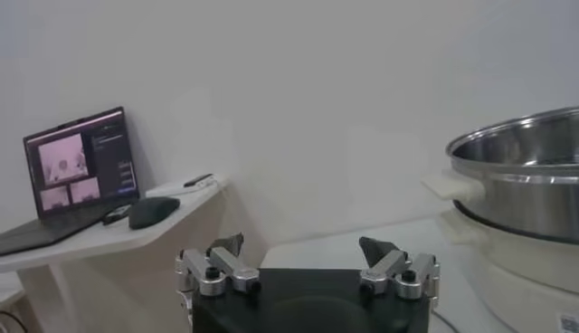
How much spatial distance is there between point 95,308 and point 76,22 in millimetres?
849

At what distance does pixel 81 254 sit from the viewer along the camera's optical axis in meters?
0.482

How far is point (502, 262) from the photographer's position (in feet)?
1.111

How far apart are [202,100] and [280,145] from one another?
0.752ft

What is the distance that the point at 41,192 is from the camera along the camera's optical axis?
0.857 m

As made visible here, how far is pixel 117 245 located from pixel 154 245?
419 mm

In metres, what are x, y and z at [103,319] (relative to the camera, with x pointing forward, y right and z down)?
(0.944, -0.601, 0.487)

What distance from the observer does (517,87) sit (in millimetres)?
607

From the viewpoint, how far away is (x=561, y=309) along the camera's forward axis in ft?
0.973

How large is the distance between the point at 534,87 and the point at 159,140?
0.871 metres

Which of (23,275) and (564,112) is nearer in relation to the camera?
(564,112)

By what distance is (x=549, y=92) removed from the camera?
591 mm

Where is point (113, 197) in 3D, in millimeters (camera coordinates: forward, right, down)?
(799, -480, 81)

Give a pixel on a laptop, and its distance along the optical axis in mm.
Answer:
[82,173], 818 mm

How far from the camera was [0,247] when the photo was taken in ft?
1.990

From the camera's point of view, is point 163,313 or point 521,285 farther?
point 163,313

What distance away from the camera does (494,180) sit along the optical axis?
0.311 meters

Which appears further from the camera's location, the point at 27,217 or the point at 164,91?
the point at 27,217

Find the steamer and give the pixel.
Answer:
(525, 181)
